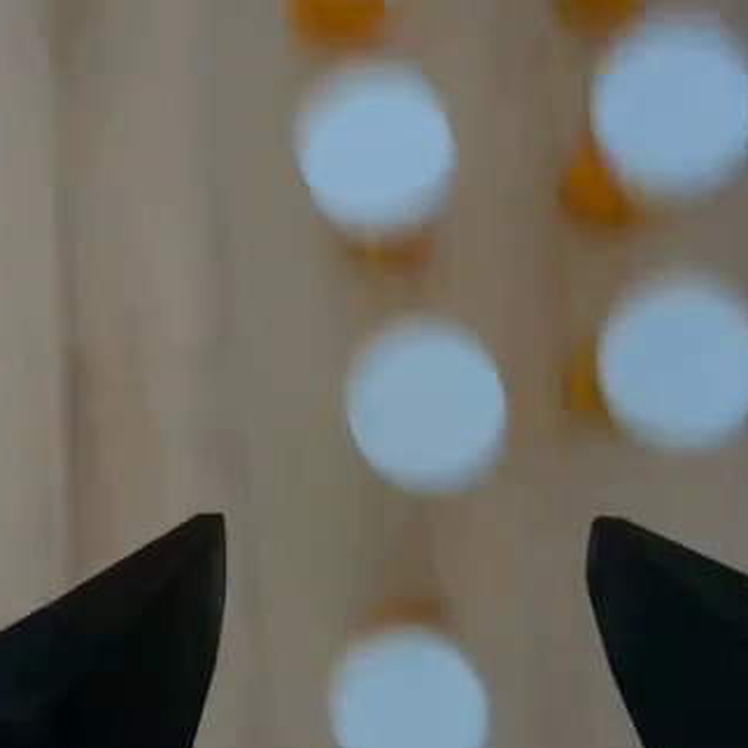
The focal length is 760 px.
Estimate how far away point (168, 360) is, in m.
0.333
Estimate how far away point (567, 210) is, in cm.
31.5
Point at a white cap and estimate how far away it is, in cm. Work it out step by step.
Pixel: (427, 406)
Endpoints: (346, 405), (504, 405)
Size in the image = 504 - 346 = 158 px
Actual size: about 4.5 cm
Depth = focal length * actual size / size in the image = 760 * 4.5 / 158 = 21.6 cm
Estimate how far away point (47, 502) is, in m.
0.334
